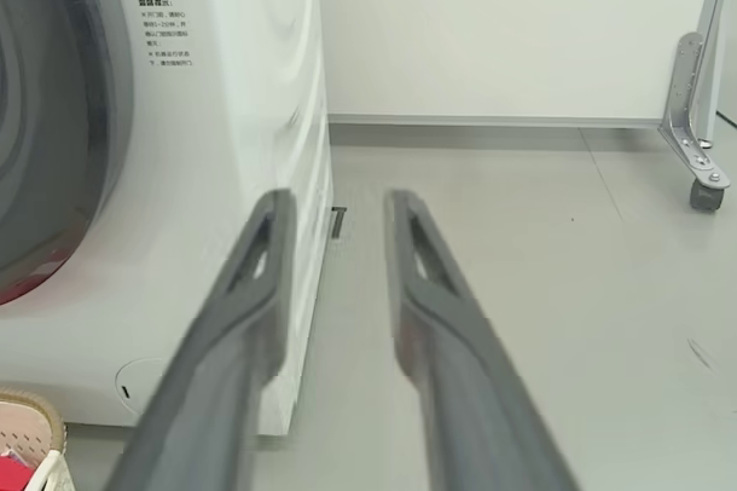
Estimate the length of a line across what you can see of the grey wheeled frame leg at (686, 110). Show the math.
Actual size ~ 26.9 cm
Edges: (676, 53), (704, 209)
Apparent size = sqrt((704 - 676)**2 + (209 - 53)**2) = 158 px
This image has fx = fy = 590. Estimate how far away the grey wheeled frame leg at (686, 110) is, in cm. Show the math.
Depth = focal length * actual size / apparent size = 590 * 26.9 / 158 = 100.4 cm
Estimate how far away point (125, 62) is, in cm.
39.6
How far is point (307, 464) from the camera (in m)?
0.628
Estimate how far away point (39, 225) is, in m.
0.431
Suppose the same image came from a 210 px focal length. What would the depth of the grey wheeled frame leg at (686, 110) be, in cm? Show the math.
Depth = focal length * actual size / apparent size = 210 * 26.9 / 158 = 35.8 cm
